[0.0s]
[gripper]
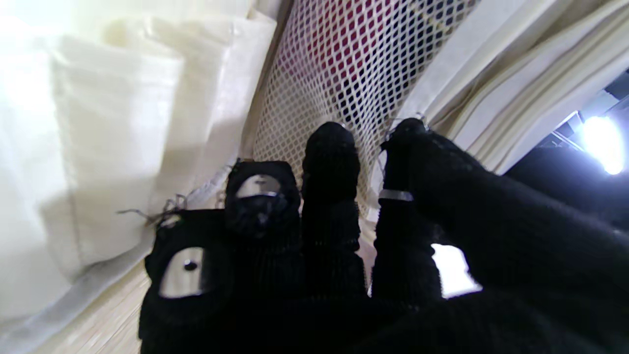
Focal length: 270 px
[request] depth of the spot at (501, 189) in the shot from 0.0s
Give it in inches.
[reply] Roughly 2.5 inches.
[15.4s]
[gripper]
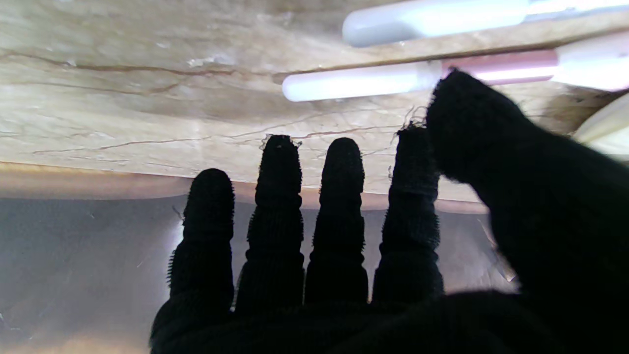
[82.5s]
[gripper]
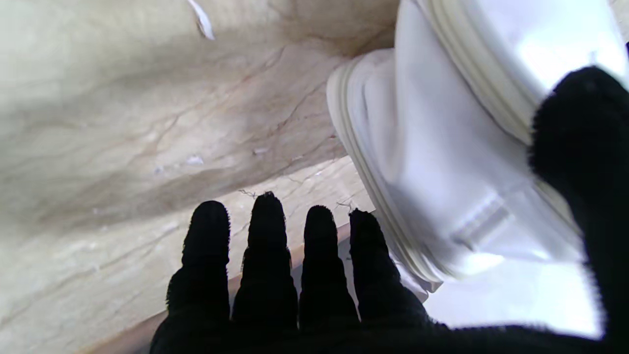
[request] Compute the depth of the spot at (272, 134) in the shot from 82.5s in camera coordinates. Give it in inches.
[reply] Roughly 7.4 inches.
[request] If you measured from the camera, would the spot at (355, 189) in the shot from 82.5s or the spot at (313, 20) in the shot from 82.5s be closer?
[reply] The spot at (313, 20) in the shot from 82.5s.
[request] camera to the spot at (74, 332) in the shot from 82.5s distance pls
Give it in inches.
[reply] Roughly 11.7 inches.
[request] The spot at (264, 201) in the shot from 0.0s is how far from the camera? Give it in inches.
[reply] Roughly 2.9 inches.
